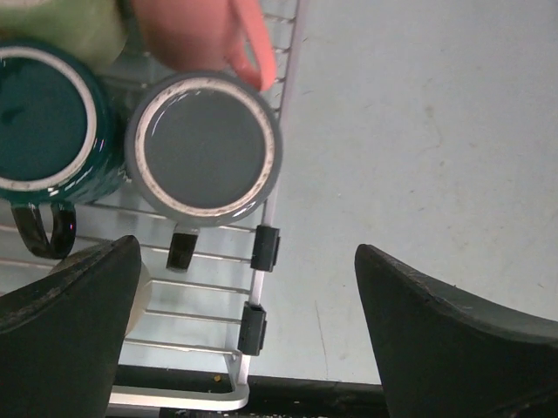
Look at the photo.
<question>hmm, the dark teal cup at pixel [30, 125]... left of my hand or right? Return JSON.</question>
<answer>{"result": "left"}</answer>
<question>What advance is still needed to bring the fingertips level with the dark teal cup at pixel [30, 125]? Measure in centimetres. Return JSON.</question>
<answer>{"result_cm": 6.5}</answer>
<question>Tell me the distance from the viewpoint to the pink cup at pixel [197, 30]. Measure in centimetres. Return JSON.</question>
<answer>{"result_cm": 21.2}</answer>
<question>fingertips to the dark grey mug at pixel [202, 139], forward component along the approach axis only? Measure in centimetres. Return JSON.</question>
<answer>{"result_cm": 6.9}</answer>
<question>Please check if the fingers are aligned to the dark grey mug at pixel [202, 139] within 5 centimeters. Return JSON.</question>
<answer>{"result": true}</answer>
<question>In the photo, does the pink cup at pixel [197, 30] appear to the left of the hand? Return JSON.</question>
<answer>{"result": true}</answer>
